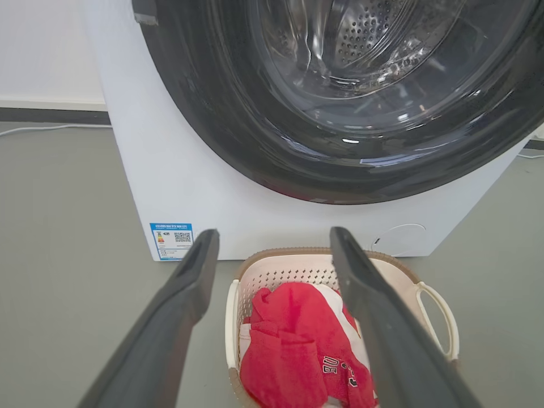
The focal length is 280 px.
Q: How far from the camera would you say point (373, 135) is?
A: Around 35.3 cm.
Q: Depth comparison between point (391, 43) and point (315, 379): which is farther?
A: Point (315, 379).
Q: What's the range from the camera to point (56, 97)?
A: Around 87.9 cm.
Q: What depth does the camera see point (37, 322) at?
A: Around 46.6 cm.
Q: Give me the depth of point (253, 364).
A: Around 37.8 cm.
